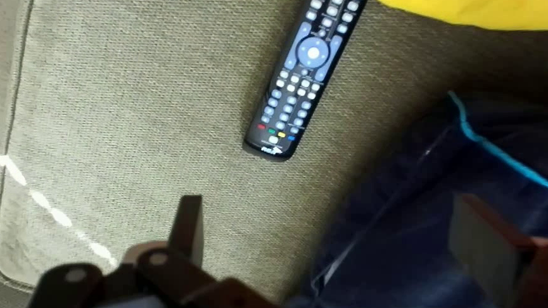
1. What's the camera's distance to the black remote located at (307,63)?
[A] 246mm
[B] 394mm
B
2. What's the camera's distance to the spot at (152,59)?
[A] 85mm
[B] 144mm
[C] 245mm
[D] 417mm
D
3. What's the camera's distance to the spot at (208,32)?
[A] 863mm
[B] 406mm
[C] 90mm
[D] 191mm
B
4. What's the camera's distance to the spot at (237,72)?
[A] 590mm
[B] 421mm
B
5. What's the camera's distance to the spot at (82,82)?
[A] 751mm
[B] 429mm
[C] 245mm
B
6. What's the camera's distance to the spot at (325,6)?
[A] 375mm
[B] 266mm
A
